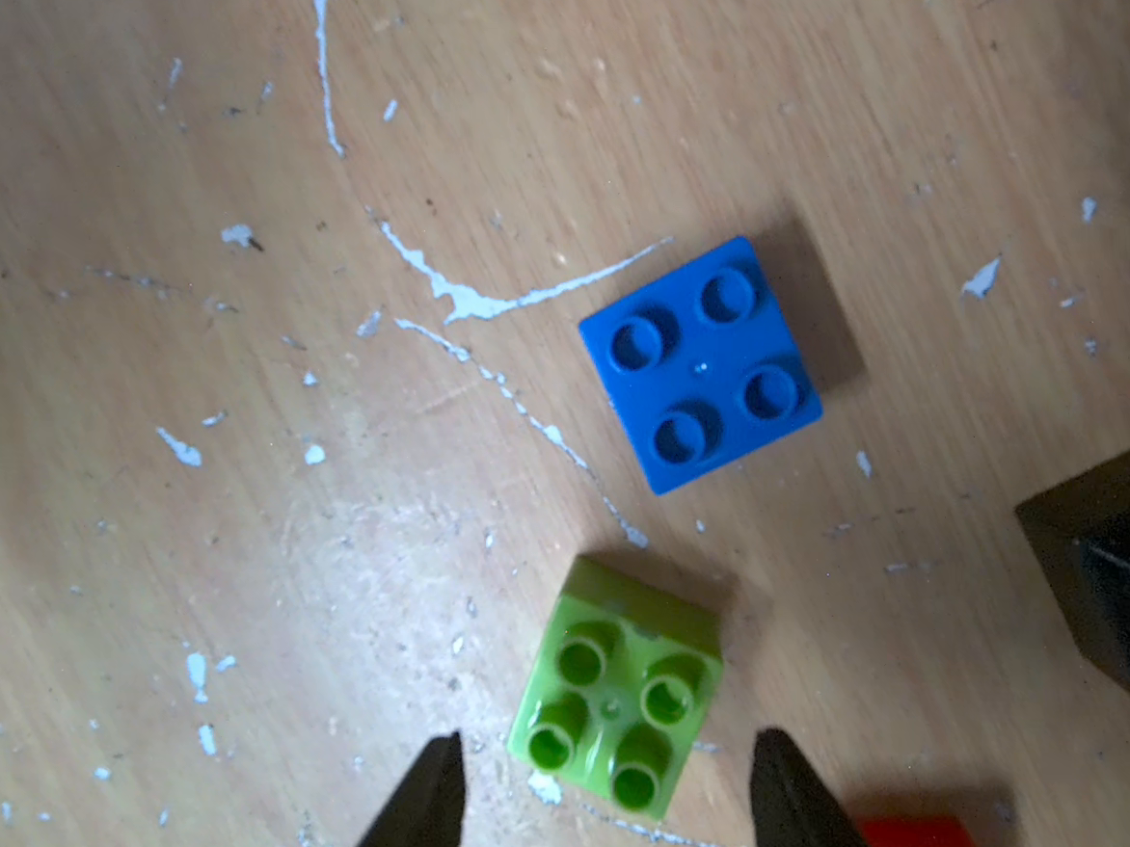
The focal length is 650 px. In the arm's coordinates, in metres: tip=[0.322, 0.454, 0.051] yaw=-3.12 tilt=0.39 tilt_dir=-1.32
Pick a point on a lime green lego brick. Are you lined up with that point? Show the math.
Lime green lego brick: pixel (626, 668)
Going straight down, the gripper lands at: (605, 692)
Gap right in the image ≈ 0.003 m
Gap up in the image ≈ 0.005 m
Image right, in the arm's axes = (cos(yaw), sin(yaw)) = (cos(-3.12), sin(-3.12)) = (-1.000, -0.022)
Image up, in the arm's axes = (-sin(yaw), cos(yaw)) = (0.022, -1.000)
Move = gap right × image right + gap up × image up = 0.003 × (-1.000, -0.022) + 0.005 × (0.022, -1.000) = (-0.003, -0.005) m
Target = tip + move = (0.322, 0.454) + (-0.003, -0.005) = (0.319, 0.449) m
Distance to move = √((-0.003)² + (-0.005)²) = 0.006 m
Lined up (within 0.02 m)? 0.006 < 0.02, so yes
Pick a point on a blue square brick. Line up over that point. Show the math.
Blue square brick: pixel (697, 359)
Going straight down, the gripper lands at: (605, 692)
Gap right in the image ≈ 0.014 m
Gap up in the image ≈ 0.057 m
Image right, in the arm's axes = (cos(yaw), sin(yaw)) = (cos(-3.12), sin(-3.12)) = (-1.000, -0.022)
Image up, in the arm's axes = (-sin(yaw), cos(yaw)) = (0.022, -1.000)
Move = gap right × image right + gap up × image up = 0.014 × (-1.000, -0.022) + 0.057 × (0.022, -1.000) = (-0.013, -0.057) m
Target = tip + move = (0.322, 0.454) + (-0.013, -0.057) = (0.309, 0.397) m
Distance to move = √((-0.013)² + (-0.057)²) = 0.058 m
Already lined up (within 0.02 m)? 0.058 ≥ 0.02, so no
